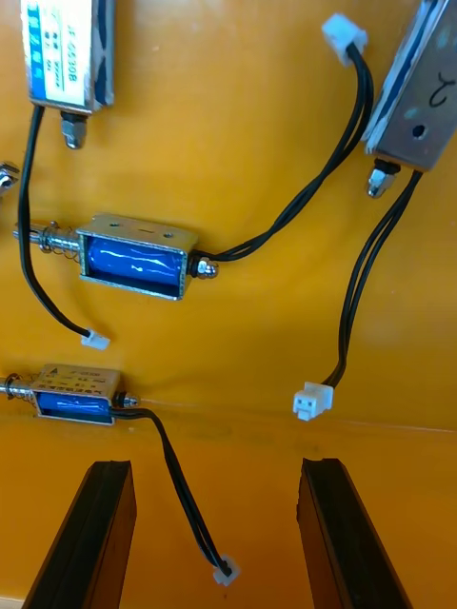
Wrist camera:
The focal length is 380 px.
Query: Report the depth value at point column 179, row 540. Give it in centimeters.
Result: ~11.1 centimeters
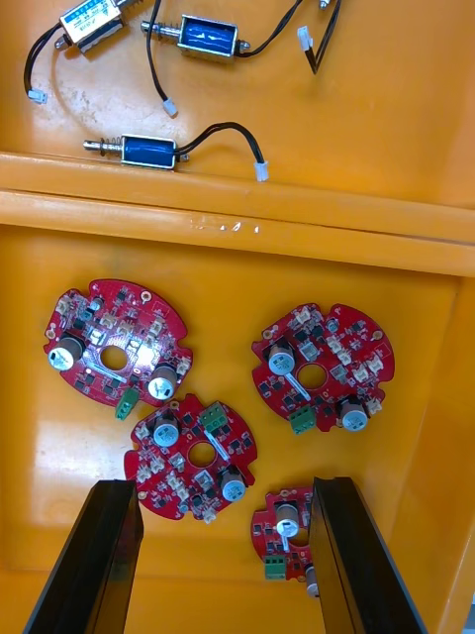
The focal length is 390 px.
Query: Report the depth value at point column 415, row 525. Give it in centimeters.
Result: ~27.8 centimeters
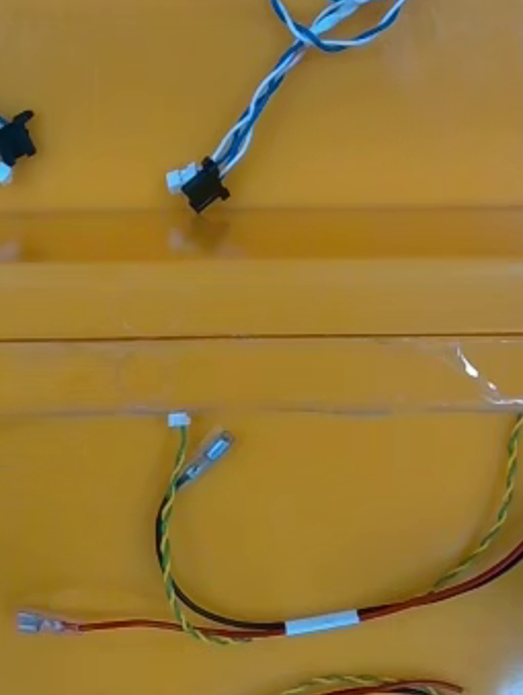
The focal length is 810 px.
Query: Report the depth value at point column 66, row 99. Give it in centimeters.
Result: ~21.0 centimeters
